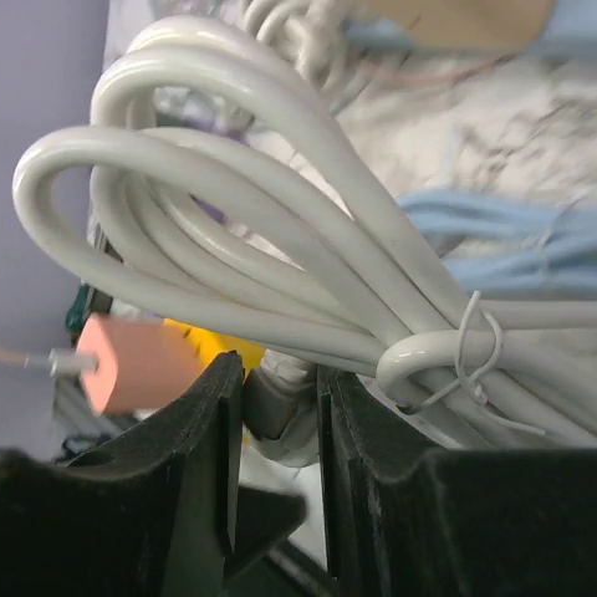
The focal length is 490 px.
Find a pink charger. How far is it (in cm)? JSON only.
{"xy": [148, 366], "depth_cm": 20.0}
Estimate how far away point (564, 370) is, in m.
0.11
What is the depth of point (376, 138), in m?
0.27
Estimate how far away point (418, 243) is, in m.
0.10
